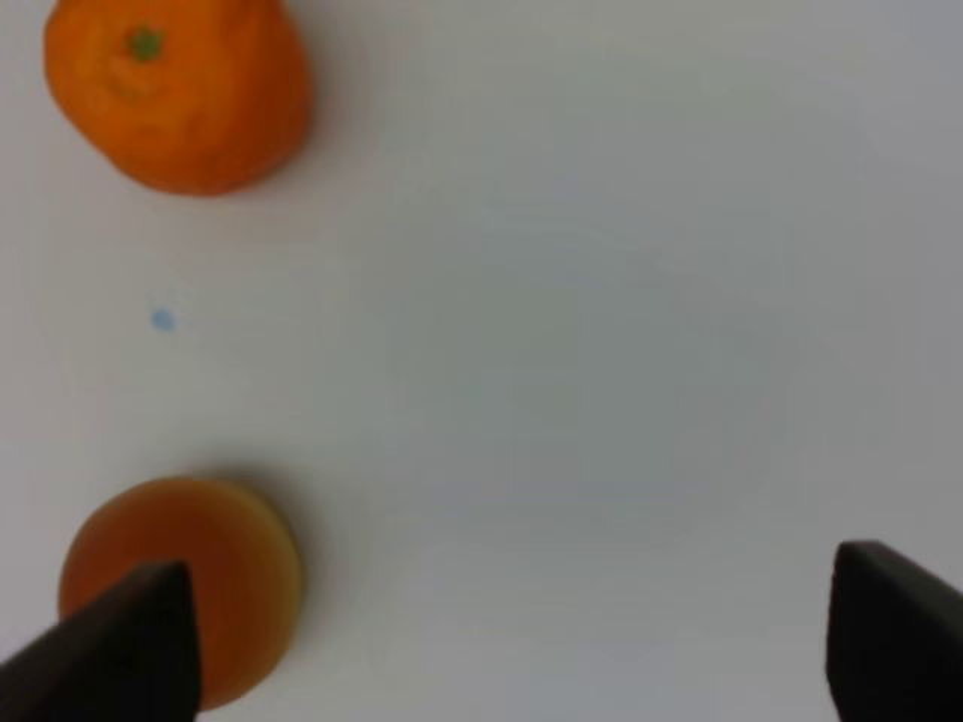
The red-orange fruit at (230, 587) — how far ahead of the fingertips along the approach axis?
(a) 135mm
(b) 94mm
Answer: (b)
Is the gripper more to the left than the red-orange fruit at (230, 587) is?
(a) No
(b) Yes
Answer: (a)
